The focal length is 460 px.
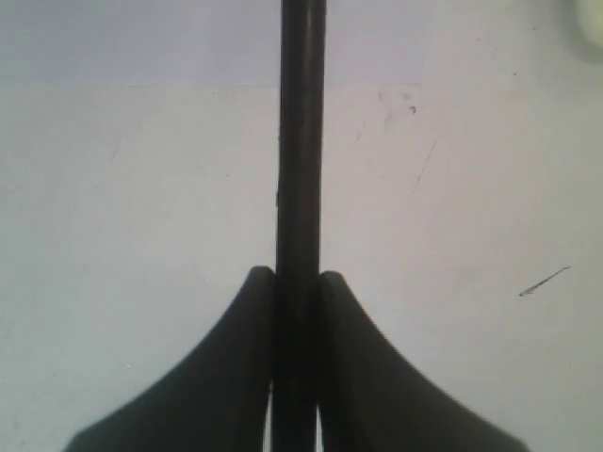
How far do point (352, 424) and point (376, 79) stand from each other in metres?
0.175

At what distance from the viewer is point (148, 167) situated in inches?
8.08

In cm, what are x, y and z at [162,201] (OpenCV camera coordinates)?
(-6.3, -0.1, 21.1)

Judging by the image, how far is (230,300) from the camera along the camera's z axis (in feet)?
0.773

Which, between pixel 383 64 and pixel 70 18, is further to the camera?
pixel 383 64

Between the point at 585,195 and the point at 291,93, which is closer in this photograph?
the point at 291,93

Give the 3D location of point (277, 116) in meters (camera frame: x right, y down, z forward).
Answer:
(-0.010, -0.040, 0.210)

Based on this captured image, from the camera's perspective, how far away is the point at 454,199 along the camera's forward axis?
245 mm

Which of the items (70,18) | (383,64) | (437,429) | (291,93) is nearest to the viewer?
(437,429)

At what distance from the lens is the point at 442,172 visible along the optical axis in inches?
9.39

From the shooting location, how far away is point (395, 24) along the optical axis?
20.8 centimetres

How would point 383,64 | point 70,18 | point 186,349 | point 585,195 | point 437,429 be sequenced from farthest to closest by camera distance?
point 585,195 → point 186,349 → point 383,64 → point 70,18 → point 437,429

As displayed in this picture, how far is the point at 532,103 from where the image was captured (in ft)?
0.777

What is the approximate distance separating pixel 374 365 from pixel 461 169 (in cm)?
18.3

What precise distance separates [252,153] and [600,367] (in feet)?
0.911

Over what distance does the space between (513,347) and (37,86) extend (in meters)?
0.291

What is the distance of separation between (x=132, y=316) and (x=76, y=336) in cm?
2.7

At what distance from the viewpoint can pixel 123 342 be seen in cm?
22.9

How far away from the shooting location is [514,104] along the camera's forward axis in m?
0.235

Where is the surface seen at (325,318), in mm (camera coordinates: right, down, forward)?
(5, 24, 97)

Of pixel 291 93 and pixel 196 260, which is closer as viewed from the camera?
pixel 291 93

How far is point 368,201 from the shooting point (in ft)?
0.770

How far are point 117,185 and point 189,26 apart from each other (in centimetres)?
7.5
